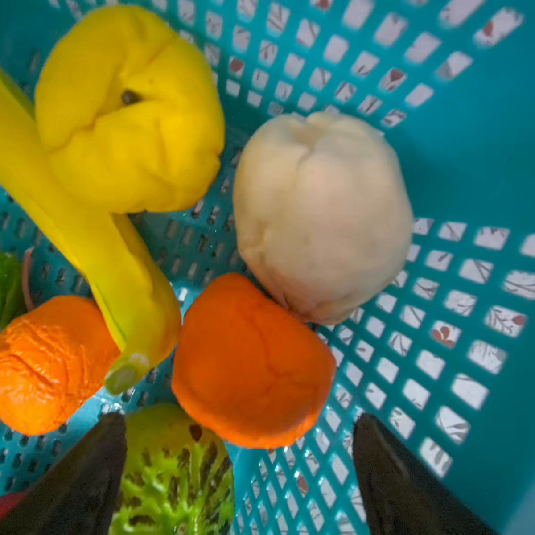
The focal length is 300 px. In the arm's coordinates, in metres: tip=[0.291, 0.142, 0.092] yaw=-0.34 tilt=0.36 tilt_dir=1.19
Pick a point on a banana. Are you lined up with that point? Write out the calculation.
Banana: pixel (37, 186)
Spot straight below the gripper: (236, 413)
Error right in the picture ≈ -0.082 m
Error up in the picture ≈ 0.077 m
Picture right, in the arm's axes = (cos(yaw), sin(yaw)) = (cos(-0.34), sin(-0.34)) = (0.943, -0.333)
Picture up, in the arm's axes = (-sin(yaw), cos(yaw)) = (0.333, 0.943)
Move = error right · picture right + error up · picture up = -0.082 · (0.943, -0.333) + 0.077 · (0.333, 0.943) = (-0.052, 0.100) m
Target = tip + move = (0.291, 0.142) + (-0.052, 0.100) = (0.239, 0.242) m
Length of the move = √((-0.052)² + 0.100²) = 0.113 m
Lined up (within 0.02 m)? 0.113 ≥ 0.02, so no
